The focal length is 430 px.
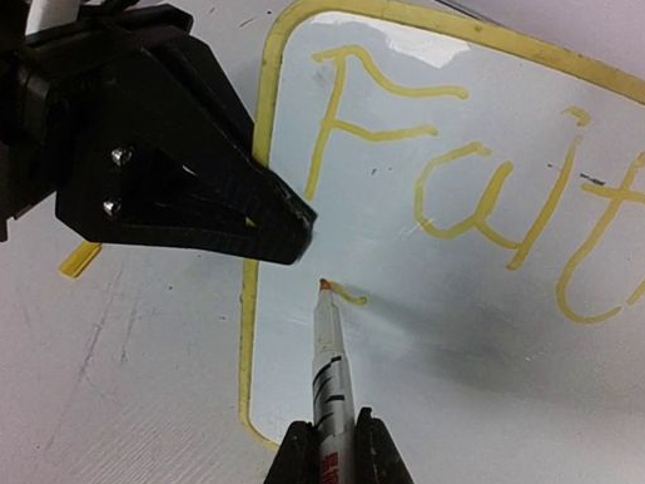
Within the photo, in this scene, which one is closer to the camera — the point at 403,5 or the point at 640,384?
the point at 403,5

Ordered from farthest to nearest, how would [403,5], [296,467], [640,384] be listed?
[640,384] → [403,5] → [296,467]

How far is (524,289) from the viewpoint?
0.402 ft

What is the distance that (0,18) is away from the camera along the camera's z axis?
0.340 feet

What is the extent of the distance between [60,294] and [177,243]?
216 mm

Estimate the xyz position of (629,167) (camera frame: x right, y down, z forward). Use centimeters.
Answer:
(8.1, -1.9, 9.3)

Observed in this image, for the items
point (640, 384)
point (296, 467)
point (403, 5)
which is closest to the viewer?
point (296, 467)

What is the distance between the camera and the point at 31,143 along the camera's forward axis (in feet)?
0.329

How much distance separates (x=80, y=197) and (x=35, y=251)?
0.789ft

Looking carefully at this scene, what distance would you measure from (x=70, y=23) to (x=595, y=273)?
176 mm

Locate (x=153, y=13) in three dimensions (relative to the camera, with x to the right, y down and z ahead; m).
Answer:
(-0.065, -0.086, 0.139)

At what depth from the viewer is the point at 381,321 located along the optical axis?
14.9cm

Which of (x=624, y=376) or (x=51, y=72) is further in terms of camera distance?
(x=624, y=376)

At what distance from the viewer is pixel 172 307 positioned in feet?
0.921

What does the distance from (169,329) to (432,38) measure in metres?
0.244

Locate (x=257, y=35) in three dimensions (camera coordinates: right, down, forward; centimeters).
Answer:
(-7.3, -22.6, 43.5)

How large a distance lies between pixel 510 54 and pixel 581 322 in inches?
3.38

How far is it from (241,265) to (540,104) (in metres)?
0.234

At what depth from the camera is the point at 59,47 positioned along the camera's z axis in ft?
0.312

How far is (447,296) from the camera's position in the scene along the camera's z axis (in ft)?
0.441

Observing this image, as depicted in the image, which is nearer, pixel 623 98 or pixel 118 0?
pixel 623 98

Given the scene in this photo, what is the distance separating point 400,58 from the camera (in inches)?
4.10

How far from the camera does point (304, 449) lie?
7.7cm
